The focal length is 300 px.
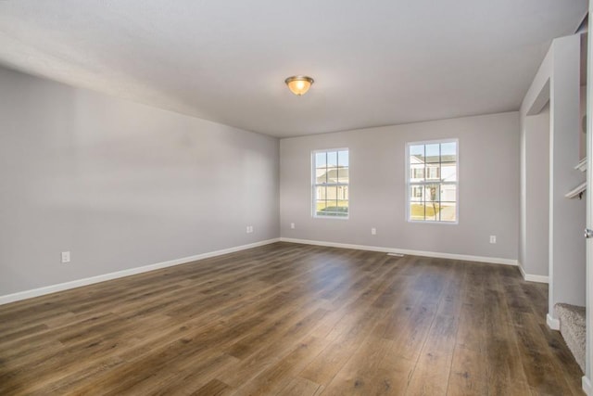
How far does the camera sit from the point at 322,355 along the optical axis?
2.07 metres

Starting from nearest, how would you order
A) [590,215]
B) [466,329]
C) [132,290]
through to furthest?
1. [590,215]
2. [466,329]
3. [132,290]

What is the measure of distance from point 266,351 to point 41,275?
9.45 feet

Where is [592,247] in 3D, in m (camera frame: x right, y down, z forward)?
(1.56, 0.26, 1.58)

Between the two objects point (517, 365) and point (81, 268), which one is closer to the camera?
point (517, 365)

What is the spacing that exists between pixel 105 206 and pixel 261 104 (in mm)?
2478

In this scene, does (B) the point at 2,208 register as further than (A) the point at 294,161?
No

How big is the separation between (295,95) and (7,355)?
3625 millimetres

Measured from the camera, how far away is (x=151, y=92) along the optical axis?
3762 millimetres

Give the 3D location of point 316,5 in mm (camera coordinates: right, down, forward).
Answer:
(136, -1311, 2045)

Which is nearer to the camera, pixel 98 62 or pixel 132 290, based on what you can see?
pixel 98 62

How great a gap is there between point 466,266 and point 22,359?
5136mm

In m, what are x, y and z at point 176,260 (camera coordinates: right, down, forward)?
(-1.90, 0.98, 4.76)

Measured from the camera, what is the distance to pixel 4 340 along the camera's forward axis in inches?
90.1

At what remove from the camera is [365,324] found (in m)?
2.57

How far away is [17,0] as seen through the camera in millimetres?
2004

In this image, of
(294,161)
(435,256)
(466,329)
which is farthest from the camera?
(294,161)

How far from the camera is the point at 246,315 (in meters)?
2.75

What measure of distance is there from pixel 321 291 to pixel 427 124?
12.0ft

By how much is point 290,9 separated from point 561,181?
99.1 inches

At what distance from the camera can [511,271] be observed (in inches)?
170

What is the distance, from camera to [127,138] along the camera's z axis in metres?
4.12

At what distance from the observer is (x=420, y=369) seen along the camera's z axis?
1.90 meters
